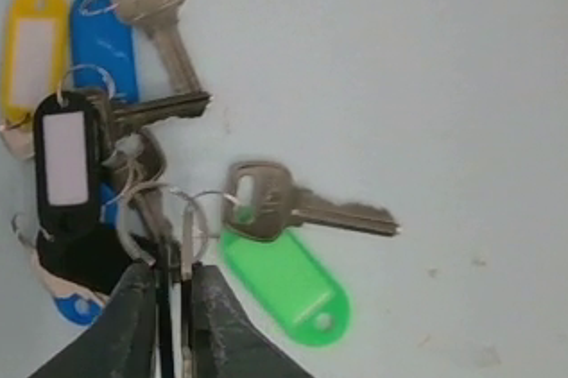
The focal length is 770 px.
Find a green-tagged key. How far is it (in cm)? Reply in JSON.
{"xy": [280, 271], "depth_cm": 23.9}
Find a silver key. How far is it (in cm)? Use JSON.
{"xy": [147, 6], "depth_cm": 25.1}
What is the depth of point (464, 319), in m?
0.226
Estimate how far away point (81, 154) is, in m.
0.252
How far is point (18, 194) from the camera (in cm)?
26.9
